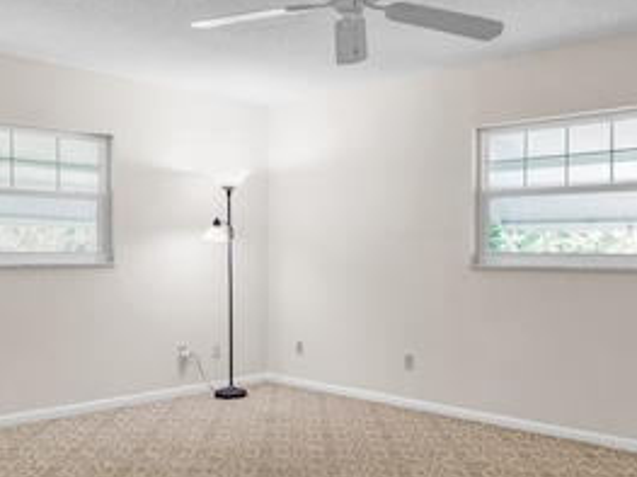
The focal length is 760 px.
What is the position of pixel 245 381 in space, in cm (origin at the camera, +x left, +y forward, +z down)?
(63, 694, 130)

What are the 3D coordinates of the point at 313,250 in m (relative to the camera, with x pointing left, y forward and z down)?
(0.02, 6.77, 0.12)

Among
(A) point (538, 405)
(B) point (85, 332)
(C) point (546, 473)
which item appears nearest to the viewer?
(C) point (546, 473)

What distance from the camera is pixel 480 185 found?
5557 mm

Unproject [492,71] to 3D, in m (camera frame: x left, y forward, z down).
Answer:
(-1.26, 5.40, -1.19)

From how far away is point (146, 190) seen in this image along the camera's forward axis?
6.36 metres

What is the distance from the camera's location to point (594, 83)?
189 inches

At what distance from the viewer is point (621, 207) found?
4.77m

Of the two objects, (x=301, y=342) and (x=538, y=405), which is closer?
(x=538, y=405)

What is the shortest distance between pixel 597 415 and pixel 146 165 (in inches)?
156

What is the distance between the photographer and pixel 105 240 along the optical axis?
20.4ft

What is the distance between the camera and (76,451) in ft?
15.8

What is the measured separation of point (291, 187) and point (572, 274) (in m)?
2.92

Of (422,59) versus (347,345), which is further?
(347,345)

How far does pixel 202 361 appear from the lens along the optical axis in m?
6.66

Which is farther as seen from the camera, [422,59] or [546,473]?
[422,59]

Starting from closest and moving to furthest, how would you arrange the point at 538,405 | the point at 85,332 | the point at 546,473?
the point at 546,473 → the point at 538,405 → the point at 85,332

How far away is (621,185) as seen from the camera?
4.74 meters

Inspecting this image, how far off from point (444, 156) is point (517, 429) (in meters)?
2.08

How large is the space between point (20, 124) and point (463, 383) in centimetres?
369

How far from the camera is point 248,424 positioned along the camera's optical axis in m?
5.43

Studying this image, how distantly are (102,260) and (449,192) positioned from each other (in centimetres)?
276

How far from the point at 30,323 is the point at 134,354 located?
864 mm
